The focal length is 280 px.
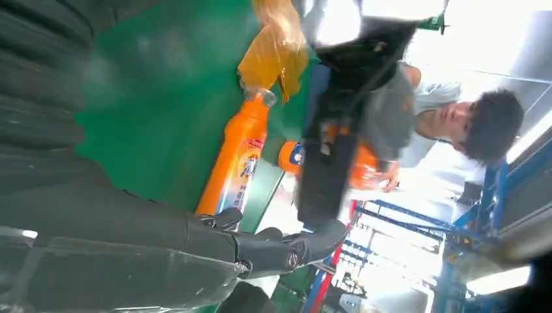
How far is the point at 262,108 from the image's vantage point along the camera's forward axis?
51.2 cm

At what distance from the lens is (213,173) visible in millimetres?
483

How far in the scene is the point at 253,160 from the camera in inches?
19.61
